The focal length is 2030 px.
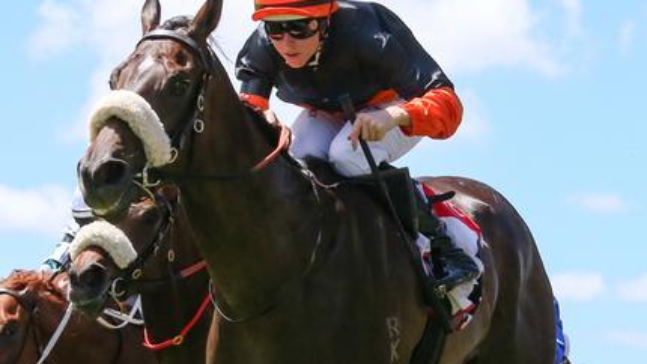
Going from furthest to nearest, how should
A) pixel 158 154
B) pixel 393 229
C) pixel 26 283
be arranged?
pixel 26 283 → pixel 393 229 → pixel 158 154

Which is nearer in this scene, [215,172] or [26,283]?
[215,172]

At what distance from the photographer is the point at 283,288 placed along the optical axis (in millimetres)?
8373

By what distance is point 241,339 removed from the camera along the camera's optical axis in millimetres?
8411

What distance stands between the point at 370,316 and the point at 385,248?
0.42 metres

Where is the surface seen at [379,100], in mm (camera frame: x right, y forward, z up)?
(260, 9330, 377)

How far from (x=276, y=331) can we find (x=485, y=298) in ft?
5.66

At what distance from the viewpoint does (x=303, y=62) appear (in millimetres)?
8995

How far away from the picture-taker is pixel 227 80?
8.27 metres

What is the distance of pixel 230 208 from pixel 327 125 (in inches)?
46.7

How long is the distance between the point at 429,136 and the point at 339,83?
1.56 feet

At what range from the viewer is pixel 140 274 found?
33.4ft

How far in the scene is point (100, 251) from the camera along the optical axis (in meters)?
9.68

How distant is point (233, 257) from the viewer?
837cm

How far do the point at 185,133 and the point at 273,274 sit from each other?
0.78 m

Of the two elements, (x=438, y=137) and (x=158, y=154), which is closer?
(x=158, y=154)

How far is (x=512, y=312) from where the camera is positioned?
10225mm

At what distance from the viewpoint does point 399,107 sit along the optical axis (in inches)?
353

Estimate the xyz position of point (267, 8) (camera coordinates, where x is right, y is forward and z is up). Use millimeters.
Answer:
(-244, 8777, 752)

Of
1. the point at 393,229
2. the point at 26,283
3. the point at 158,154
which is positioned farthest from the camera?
the point at 26,283

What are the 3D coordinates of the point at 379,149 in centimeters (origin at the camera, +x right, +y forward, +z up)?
(26, 924, 15)

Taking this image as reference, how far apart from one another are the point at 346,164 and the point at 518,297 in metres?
1.64
